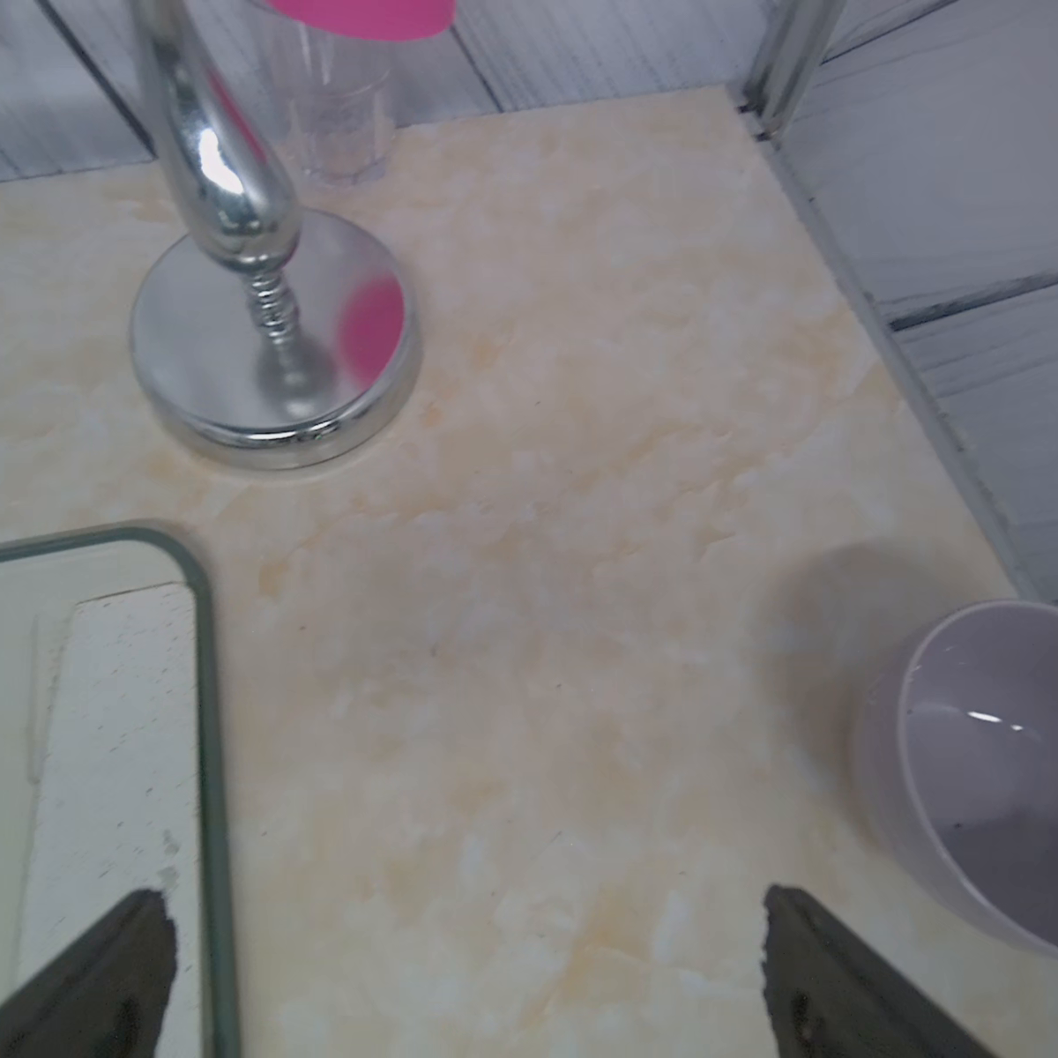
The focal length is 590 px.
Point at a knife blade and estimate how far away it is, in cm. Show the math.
Position in the image: (113, 715)
Edge pixels: (34, 822), (198, 820)
Apparent span = √((198 - 34)² + (822 - 820)²) = 164 px
Actual span ≈ 6.2 cm
Depth = focal length × actual span / apparent span = 590 × 6.2 / 164 = 22.3 cm
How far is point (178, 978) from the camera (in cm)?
21.3
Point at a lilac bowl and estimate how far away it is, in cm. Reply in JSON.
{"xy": [1049, 788], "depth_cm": 24.1}
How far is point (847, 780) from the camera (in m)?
0.254
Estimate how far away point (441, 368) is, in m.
0.319
